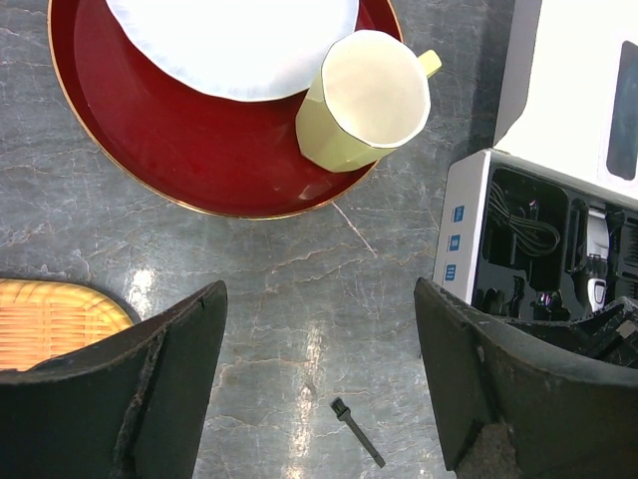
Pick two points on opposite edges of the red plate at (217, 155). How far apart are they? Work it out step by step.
Real size ≈ 24.4 cm
Opposite edges: (53, 60), (340, 194)
Size in pixels = √((340 - 53)² + (194 - 60)²) = 317 px
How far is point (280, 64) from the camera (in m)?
0.330
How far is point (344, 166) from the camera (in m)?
0.322
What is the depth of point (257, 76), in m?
0.318
